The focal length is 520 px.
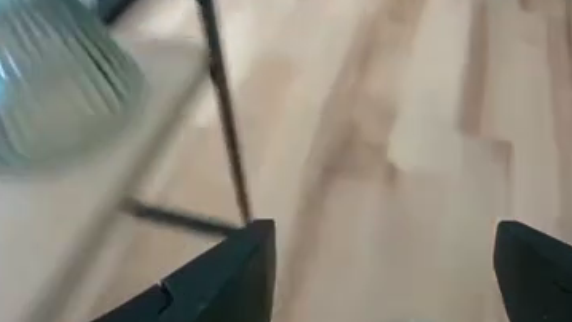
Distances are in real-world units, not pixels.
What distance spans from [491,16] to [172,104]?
0.378 metres

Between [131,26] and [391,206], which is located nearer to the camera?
[391,206]

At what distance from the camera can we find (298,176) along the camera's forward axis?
1.174 ft

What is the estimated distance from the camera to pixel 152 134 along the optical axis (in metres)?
0.188

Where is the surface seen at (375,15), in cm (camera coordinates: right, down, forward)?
(8.5, -13.8, 47.9)

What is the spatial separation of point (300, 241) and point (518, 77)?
23.7 cm

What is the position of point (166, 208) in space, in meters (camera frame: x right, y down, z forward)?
(-0.077, 0.031, 0.347)

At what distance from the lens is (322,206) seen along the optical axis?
1.117 feet

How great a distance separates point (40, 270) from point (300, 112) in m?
0.264

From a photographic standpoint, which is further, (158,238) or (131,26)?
(131,26)

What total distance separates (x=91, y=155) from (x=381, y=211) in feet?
0.661

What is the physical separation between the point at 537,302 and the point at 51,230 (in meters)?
0.139

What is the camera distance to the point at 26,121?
0.625 feet

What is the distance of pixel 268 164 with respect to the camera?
0.366 meters

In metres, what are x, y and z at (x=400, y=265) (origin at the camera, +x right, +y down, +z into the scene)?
(0.070, 0.063, 0.309)

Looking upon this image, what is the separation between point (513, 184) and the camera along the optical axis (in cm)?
34.2

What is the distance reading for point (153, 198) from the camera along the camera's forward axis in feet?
1.156

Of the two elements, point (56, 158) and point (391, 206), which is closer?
point (56, 158)

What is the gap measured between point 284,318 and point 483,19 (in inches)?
13.26

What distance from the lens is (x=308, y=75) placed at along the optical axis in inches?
16.75

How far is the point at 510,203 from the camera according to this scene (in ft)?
1.088

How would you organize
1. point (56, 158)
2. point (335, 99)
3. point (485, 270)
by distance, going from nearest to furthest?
point (56, 158) < point (485, 270) < point (335, 99)

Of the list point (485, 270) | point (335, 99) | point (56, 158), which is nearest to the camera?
point (56, 158)
